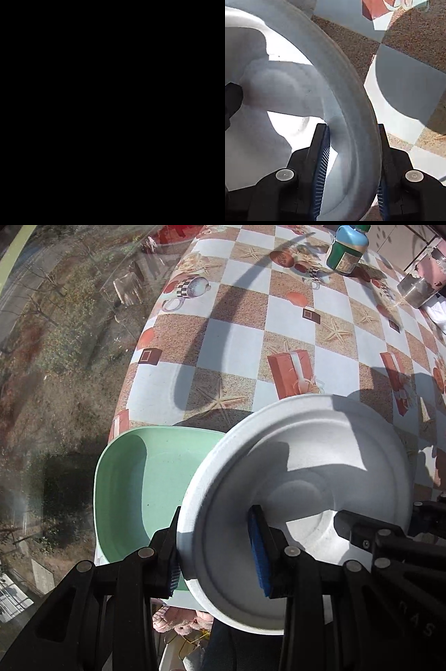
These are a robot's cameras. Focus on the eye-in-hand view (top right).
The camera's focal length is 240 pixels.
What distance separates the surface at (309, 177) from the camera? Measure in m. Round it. 0.09 metres
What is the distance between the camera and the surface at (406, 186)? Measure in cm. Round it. 8 centimetres
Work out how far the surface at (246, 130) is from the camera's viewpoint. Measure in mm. 173 millimetres
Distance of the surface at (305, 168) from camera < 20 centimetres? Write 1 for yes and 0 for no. 1
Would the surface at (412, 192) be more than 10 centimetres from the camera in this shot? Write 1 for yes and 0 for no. 0
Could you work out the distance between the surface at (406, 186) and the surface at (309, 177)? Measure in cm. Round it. 4 centimetres
